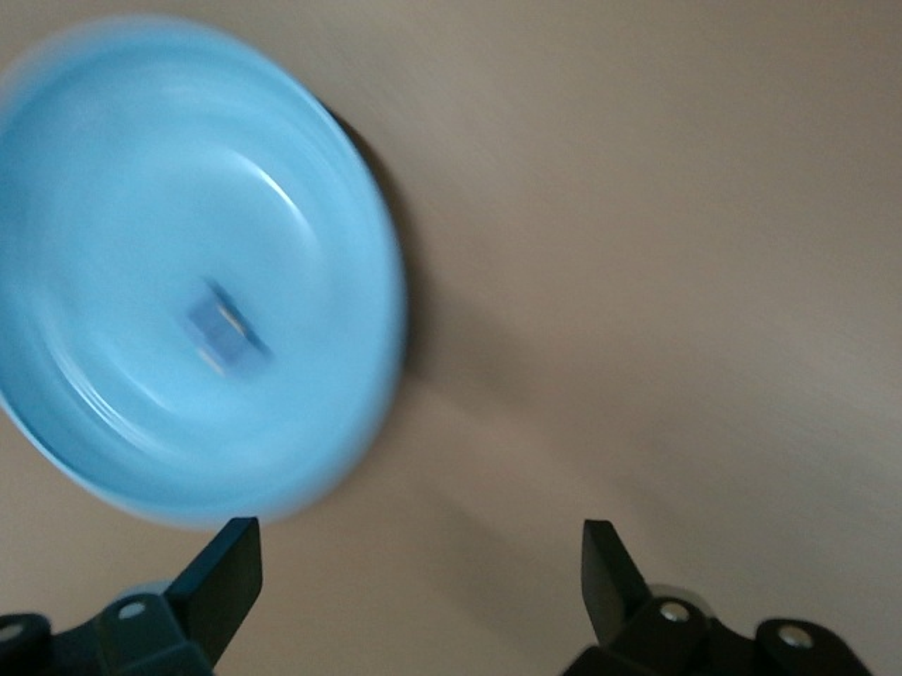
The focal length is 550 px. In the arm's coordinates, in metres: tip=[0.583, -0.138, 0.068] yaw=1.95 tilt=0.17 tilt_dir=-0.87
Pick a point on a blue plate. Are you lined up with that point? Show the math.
Blue plate: at (202, 278)
Going straight down, the gripper lands at: (458, 463)
Gap right in the image ~ -0.110 m
Gap up in the image ~ 0.081 m
Image right, in the arm's axes = (cos(yaw), sin(yaw)) = (cos(1.95), sin(1.95)) = (-0.370, 0.929)
Image up, in the arm's axes = (-sin(yaw), cos(yaw)) = (-0.929, -0.370)
Move = gap right * image right + gap up * image up = -0.110 * (-0.370, 0.929) + 0.081 * (-0.929, -0.370) = (-0.035, -0.132) m
Goal = tip + move = (0.583, -0.138) + (-0.035, -0.132) = (0.548, -0.270) m
Length of the move = sqrt((-0.035)**2 + (-0.132)**2) = 0.137 m
Lined up (within 0.02 m)? 0.137 >= 0.02, so no
